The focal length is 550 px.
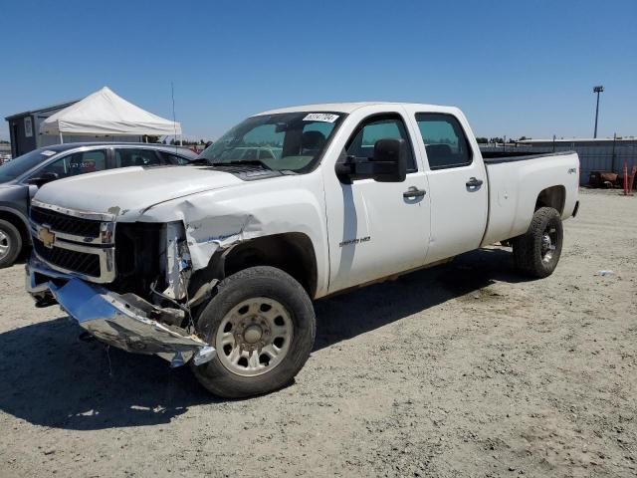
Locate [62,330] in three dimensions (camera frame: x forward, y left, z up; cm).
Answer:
(505, 234, -83)

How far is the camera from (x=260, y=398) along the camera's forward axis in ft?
12.3

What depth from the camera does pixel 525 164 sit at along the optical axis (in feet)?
20.1

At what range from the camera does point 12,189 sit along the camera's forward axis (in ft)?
25.0

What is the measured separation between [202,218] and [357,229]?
135cm

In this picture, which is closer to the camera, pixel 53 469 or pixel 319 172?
pixel 53 469

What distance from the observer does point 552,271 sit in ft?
22.8

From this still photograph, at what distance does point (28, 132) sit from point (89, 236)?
23132 millimetres

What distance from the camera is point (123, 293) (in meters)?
3.47

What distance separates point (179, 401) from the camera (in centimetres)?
371

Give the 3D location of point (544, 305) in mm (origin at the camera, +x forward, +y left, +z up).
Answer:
(5754, -2354, -688)

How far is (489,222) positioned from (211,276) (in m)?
3.16

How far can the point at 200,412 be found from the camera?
3.57 metres

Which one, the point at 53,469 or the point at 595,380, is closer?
the point at 53,469

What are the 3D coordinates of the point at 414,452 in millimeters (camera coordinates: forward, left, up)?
(3115, -541, -1201)

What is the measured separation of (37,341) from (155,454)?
2.30 m

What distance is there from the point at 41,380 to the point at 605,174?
21.3 meters

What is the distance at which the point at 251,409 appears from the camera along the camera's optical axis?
3.61 m

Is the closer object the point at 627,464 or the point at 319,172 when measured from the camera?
the point at 627,464

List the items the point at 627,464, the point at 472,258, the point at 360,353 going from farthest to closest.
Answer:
the point at 472,258
the point at 360,353
the point at 627,464

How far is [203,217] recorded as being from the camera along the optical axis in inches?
131

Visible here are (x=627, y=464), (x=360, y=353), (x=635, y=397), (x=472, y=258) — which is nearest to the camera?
(x=627, y=464)

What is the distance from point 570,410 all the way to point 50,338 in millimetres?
4189
